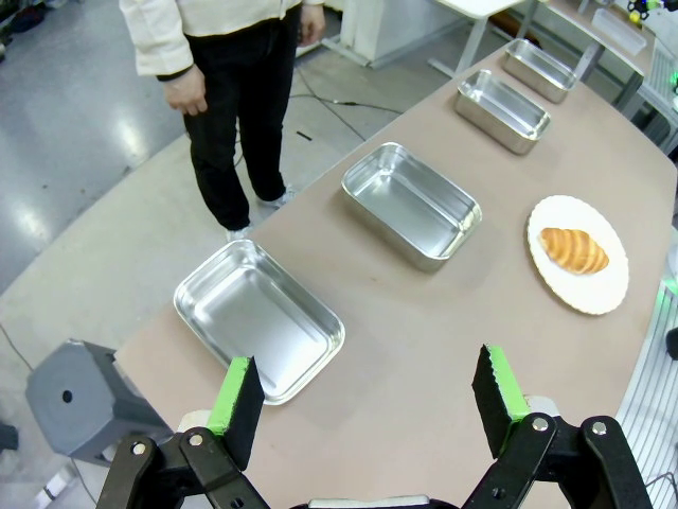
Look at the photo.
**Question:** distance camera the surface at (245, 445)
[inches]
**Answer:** 4.4 inches

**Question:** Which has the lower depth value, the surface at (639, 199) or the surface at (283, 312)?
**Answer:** the surface at (283, 312)

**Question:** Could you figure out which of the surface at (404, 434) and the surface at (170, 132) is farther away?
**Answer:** the surface at (170, 132)

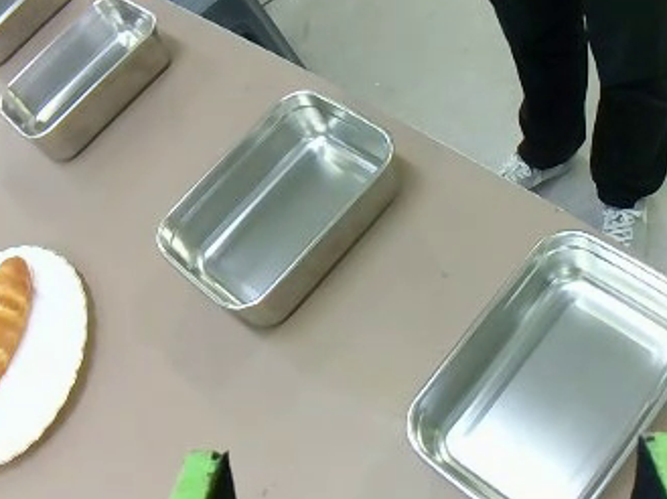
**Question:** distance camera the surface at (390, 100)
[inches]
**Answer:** 67.1 inches

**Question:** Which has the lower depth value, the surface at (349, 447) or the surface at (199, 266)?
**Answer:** the surface at (349, 447)

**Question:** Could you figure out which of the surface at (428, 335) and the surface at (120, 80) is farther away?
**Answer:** the surface at (120, 80)

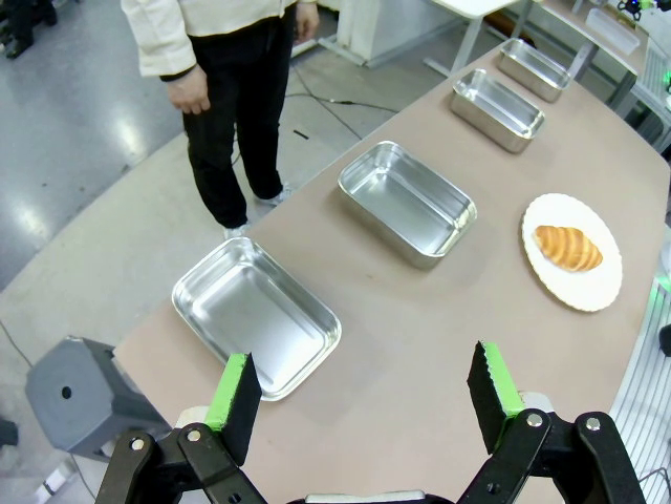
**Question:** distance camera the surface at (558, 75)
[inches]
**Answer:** 30.2 inches

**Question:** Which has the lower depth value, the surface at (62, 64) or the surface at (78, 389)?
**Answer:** the surface at (78, 389)

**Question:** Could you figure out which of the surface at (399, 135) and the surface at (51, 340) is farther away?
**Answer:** the surface at (51, 340)

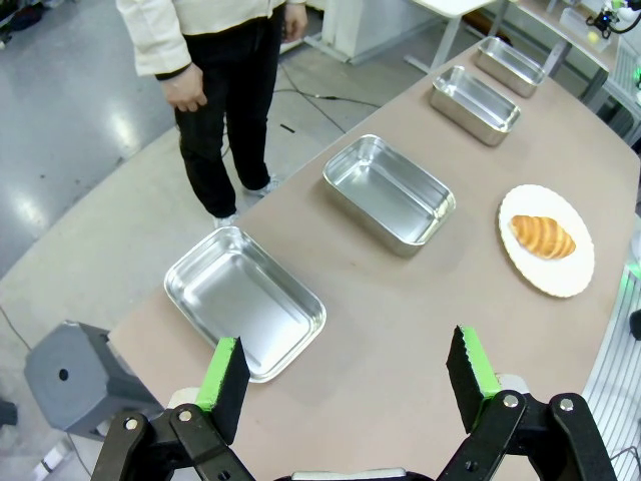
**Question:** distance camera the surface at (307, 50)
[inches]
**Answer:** 83.7 inches

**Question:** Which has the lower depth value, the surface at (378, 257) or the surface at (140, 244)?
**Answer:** the surface at (378, 257)

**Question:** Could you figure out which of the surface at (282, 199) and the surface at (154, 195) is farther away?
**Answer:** the surface at (154, 195)

